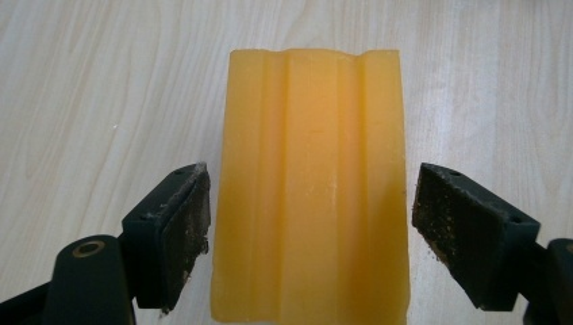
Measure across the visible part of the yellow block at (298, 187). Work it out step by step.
True size ≈ 6.9 cm
Edge pixels: (220, 187), (404, 187)
Size in pixels = 404 - 220 = 184 px
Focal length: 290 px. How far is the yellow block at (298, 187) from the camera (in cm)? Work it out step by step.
Depth = focal length * true size / size in pixels = 290 * 6.9 / 184 = 10.9 cm
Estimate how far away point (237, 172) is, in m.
0.113
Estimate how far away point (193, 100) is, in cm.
21.3
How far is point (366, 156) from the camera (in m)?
0.111
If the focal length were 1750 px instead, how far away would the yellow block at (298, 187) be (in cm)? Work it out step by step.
Depth = focal length * true size / size in pixels = 1750 * 6.9 / 184 = 65.6 cm
